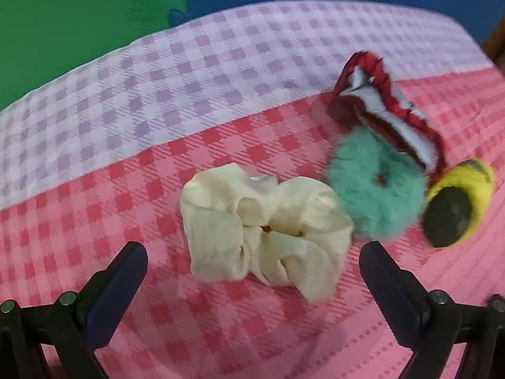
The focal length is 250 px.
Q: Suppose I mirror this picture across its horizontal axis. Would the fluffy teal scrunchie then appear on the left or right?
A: Right
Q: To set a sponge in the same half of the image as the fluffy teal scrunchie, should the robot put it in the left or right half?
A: Right
